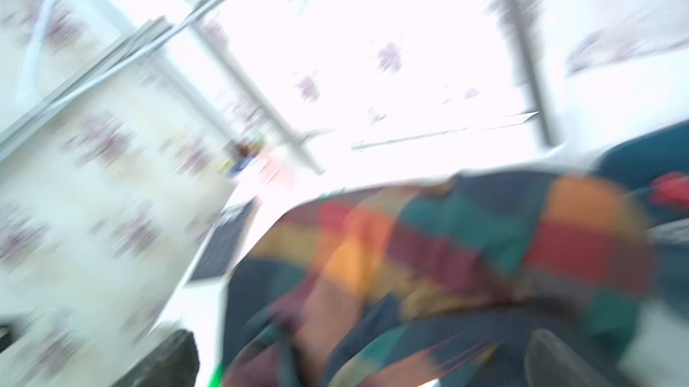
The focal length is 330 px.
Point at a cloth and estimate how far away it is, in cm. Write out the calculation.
Position in the image: (395, 288)
Endpoints: (226, 314), (637, 312)
Size in pixels = √((637 − 226)² + (314 − 312)²) = 411 px
Physical size ≈ 33.5 cm
Depth = focal length × physical size ÷ size in pixels = 330 × 33.5 ÷ 411 = 26.9 cm
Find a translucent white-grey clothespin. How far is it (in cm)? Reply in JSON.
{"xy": [680, 233], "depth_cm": 30.5}
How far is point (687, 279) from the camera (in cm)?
28.9
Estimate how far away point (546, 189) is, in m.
0.252
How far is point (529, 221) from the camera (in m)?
0.245
